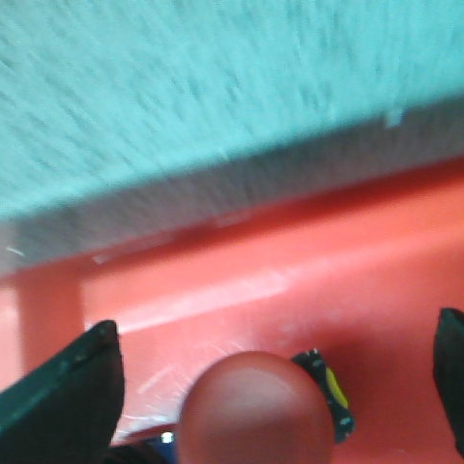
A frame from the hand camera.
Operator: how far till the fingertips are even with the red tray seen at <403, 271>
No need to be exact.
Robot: 6 cm
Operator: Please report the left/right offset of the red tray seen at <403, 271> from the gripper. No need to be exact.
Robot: 5 cm right
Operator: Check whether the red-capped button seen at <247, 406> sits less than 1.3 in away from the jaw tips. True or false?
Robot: True
